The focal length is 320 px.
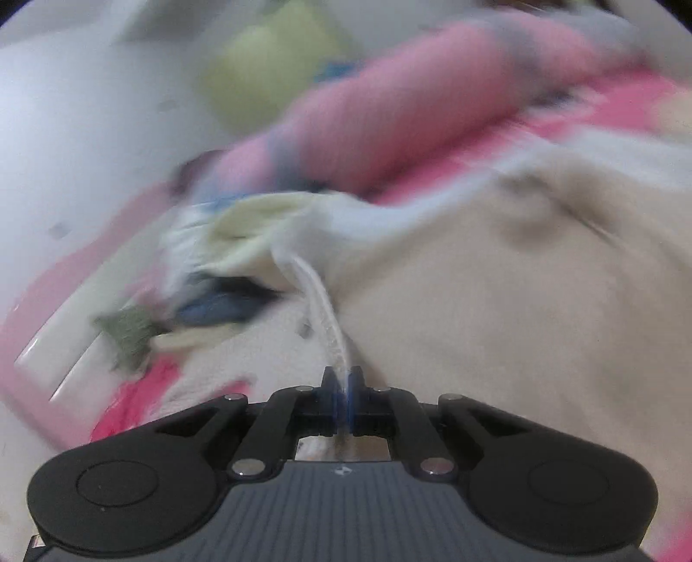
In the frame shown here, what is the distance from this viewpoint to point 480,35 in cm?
49.2

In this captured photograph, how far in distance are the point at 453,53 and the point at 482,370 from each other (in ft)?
2.172

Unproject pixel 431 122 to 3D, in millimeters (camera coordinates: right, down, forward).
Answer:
(192, -386, 619)

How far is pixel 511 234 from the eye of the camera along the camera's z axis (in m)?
0.290

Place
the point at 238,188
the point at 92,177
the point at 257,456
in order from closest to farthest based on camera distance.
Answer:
the point at 257,456 → the point at 238,188 → the point at 92,177

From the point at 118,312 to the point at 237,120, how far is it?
1.792 metres

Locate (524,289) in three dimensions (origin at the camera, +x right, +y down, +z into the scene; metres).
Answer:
(0.156, -0.006, 0.248)

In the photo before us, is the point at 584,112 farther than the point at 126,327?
No

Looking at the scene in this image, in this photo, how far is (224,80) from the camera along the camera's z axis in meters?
1.845

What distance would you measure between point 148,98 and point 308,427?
234.8cm

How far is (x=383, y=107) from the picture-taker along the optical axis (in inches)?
23.64

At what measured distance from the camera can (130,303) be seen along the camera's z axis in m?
0.934

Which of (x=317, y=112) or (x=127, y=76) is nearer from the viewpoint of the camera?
(x=317, y=112)

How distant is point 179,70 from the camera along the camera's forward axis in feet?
5.883

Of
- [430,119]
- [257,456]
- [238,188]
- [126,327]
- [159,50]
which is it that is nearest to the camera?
[257,456]

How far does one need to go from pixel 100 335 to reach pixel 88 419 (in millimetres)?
302

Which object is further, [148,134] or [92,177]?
[148,134]

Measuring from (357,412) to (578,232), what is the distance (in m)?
0.290

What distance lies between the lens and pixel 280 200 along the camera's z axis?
0.618 metres

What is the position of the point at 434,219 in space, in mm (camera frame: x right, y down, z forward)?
(110, -95, 377)

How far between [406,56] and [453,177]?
30.9cm

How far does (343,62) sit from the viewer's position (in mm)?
675

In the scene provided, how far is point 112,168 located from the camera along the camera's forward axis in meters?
1.260
